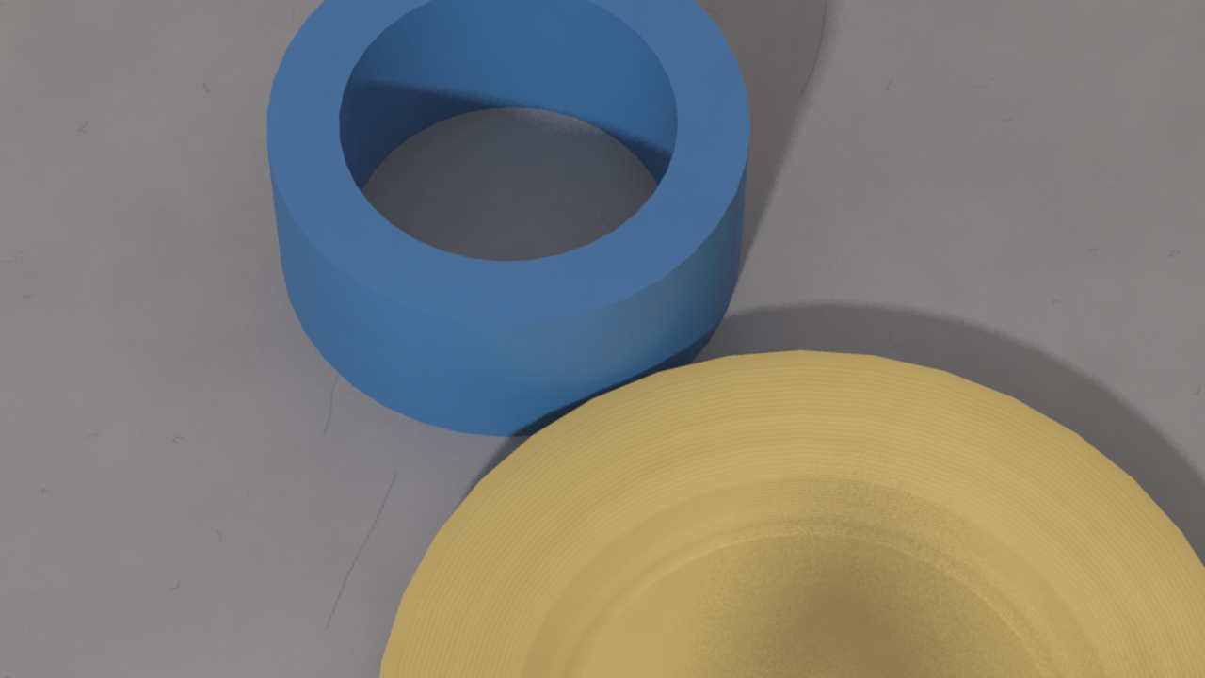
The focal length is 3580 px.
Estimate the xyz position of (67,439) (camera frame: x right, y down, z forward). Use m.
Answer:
(-0.121, 0.023, 0.812)

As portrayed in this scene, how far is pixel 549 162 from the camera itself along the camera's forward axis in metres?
0.85

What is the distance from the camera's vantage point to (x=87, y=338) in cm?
82.6

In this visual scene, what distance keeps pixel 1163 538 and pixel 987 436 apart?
46mm

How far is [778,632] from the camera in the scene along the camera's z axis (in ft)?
2.57

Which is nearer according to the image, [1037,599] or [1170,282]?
[1037,599]

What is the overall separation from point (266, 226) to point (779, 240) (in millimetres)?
121

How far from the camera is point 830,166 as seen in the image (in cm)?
85.4

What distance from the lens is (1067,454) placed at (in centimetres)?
79.4

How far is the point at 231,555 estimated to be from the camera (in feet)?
2.61

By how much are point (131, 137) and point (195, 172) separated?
1.9 cm

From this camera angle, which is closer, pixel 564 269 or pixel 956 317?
pixel 564 269

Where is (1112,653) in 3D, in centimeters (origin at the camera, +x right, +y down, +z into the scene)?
(11.0, 6.8, 77.4)

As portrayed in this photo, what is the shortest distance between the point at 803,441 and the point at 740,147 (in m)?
0.07

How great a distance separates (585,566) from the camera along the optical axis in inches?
30.92

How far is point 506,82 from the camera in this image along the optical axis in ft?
2.80

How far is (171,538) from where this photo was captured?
79.8cm

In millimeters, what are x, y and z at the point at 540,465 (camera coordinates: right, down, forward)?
(-14, 28, 791)
